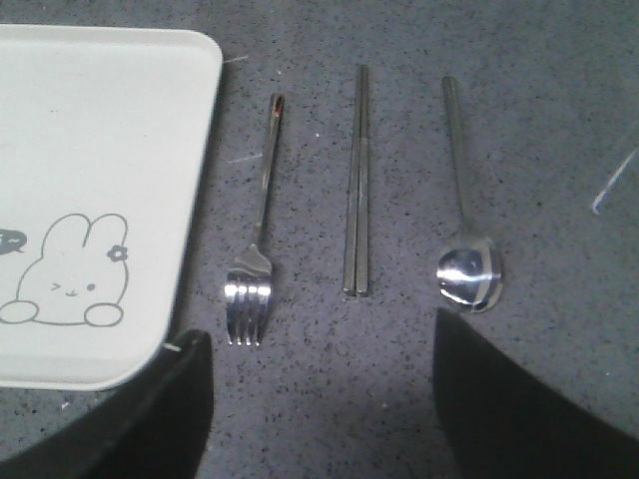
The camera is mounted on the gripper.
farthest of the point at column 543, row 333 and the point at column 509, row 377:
The point at column 543, row 333
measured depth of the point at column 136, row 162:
13 in
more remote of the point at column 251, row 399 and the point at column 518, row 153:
The point at column 518, row 153
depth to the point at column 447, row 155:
13 in
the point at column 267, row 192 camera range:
12 in
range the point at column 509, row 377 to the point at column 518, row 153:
11 in
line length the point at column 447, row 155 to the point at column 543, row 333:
5 in
